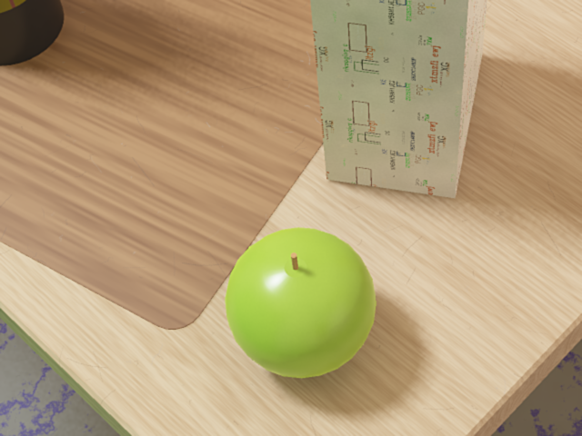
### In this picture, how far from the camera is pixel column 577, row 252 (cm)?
approx. 57.5 cm

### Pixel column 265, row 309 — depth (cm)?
approx. 50.9 cm

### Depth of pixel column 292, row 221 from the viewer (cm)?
approx. 59.6 cm

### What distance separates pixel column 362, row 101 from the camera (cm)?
approx. 54.5 cm

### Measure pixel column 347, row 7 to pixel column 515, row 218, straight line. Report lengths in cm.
approx. 15.1 cm

